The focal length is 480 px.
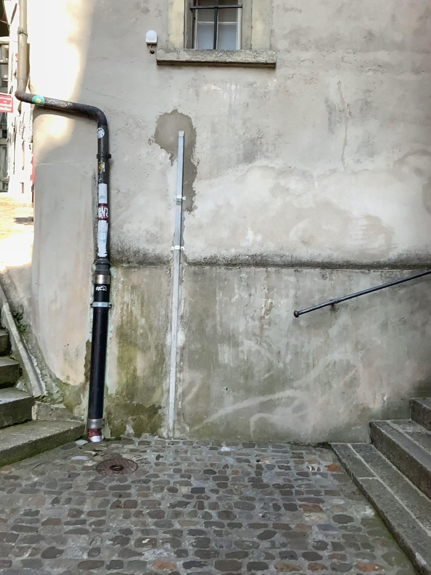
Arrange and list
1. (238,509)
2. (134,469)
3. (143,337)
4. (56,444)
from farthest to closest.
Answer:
(143,337) → (56,444) → (134,469) → (238,509)

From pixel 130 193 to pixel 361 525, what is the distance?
2703 millimetres

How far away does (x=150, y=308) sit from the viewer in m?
3.60

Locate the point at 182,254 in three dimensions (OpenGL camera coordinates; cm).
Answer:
(-26, 24, -364)

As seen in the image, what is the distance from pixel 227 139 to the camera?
372 cm

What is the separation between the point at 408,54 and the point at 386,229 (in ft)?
4.51

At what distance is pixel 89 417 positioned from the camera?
349 cm

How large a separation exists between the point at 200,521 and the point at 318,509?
25.4 inches

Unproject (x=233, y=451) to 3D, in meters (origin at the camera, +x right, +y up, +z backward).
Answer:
(0.12, -1.13, -3.26)

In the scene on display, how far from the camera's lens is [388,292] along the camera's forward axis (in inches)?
141

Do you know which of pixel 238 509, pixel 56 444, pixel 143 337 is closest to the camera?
pixel 238 509

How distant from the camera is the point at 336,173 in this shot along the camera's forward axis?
3.72 meters

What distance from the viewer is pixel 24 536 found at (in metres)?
2.24

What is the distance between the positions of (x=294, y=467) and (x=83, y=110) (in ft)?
9.89

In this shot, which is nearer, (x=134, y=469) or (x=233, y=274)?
(x=134, y=469)

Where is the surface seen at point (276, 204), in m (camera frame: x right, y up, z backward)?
(0.46, 0.63, -3.69)

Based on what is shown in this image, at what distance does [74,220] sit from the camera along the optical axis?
368 cm

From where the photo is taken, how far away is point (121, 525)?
235 cm

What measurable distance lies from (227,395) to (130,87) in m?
2.47

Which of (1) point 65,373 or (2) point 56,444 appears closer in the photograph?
(2) point 56,444

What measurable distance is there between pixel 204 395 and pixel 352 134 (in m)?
2.30

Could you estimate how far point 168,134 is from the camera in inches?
146
